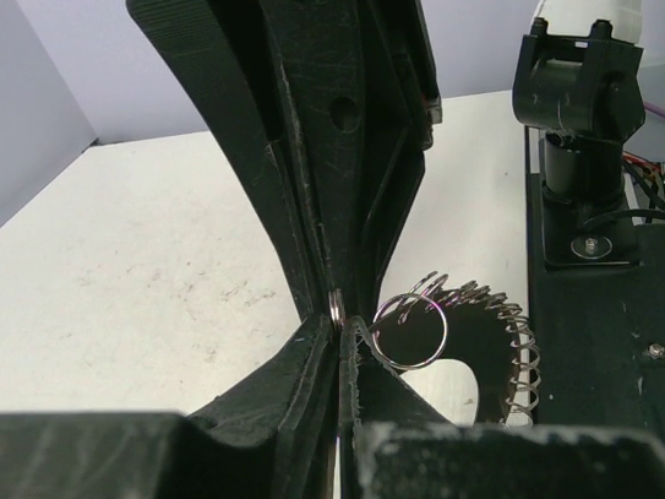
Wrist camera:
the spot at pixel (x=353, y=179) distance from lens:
15.0 cm
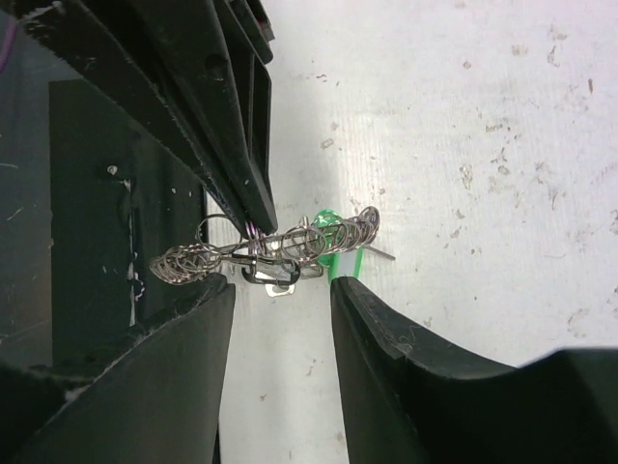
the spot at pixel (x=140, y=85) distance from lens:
14.2 cm
